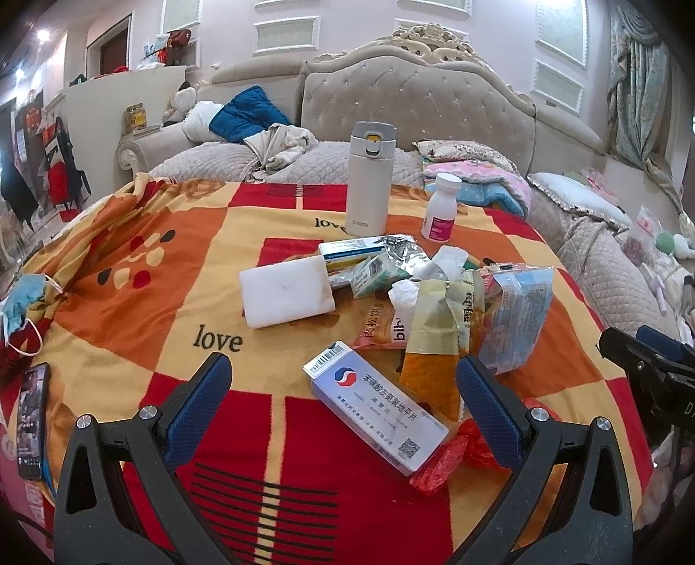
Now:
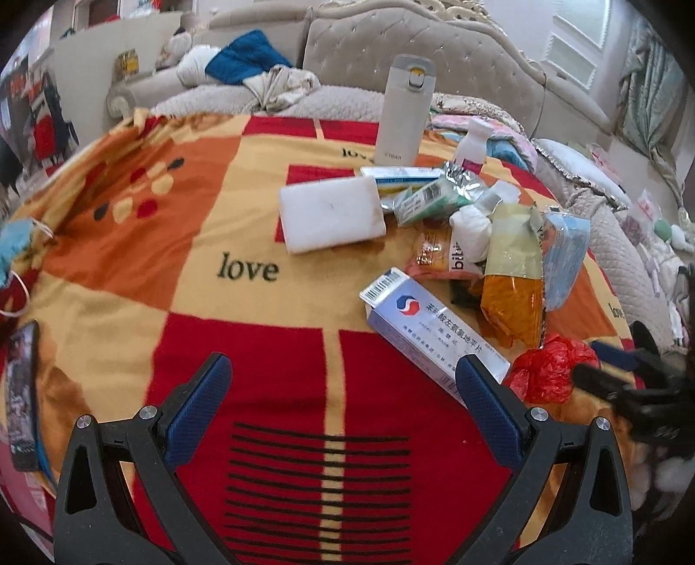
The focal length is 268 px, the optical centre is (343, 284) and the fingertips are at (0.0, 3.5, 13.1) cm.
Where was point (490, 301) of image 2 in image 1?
[406, 378]
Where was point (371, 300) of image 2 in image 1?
[312, 372]
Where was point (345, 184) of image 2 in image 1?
[297, 265]
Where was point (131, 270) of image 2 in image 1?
[126, 334]
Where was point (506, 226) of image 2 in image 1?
[424, 304]
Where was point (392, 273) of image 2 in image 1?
[335, 347]
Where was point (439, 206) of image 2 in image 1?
[383, 279]
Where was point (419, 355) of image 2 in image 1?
[352, 422]
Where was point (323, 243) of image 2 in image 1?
[278, 320]
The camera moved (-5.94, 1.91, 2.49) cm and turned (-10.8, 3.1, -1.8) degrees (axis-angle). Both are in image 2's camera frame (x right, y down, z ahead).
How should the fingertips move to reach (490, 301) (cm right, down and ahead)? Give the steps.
In image 1: (406, 378)
Lens distortion: too large to triangulate
Depth by eye ≈ 14.7 cm
Right of the camera ≈ 9.0 cm
Down from the camera ≈ 1.1 cm
From the fingertips = (right, down, depth) − fingertips = (9.0, 1.1, 14.7) − (0.0, 3.5, 13.1) = (9.0, -2.4, 1.6) cm
Would the fingertips close on that exact spot? no
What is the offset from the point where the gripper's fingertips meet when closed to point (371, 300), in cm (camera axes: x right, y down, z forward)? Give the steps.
In image 1: (312, 372)
Lens distortion: small
Without the rotation = (312, 372) rotated by (10.8, -3.1, 1.8) degrees = (297, 318)
Disparity in x = 297 − 371 = -74 px
Pixels from centre = 297 − 343 = -46 px
Depth = (focal length × move right − pixels from centre × move ahead) / disparity = (268 × (-5.94) − (-46) × 2.49) / (-74) = (-1591.92 − (-114.54)) / (-74) = -1477.38 / (-74) = 20.0 cm
Right of the camera = (x − centre x) × depth / focal length = (371 − 343) × 20.0 / 268 = 2.1 cm
Down from the camera = (y − centre y) × depth / focal length = (300 − 284) × 20.0 / 268 = 1.2 cm
From the fingertips = (right, down, depth) − fingertips = (2.1, 1.2, 20.0) − (0.0, 3.5, 13.1) = (2.1, -2.3, 6.9) cm
Would the fingertips close on that exact spot? no
